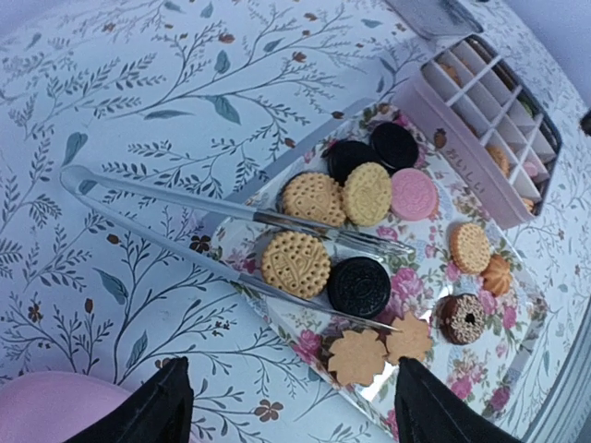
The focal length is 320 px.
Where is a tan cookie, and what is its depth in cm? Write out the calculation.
Location: (296, 260)
Opposite edges: (265, 249), (328, 276)
Span in pixels = √((328 − 265)² + (276 − 249)²) = 69 px
Actual span ≈ 4.7 cm
Distance = focal length × actual span ÷ span in pixels = 320 × 4.7 ÷ 69 = 21.8 cm
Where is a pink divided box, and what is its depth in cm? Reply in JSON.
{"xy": [491, 119], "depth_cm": 27.5}
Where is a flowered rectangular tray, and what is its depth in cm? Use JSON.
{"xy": [481, 371], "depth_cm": 23.2}
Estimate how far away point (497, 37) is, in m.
0.424
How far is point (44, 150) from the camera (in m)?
0.199
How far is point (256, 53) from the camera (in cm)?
27.1
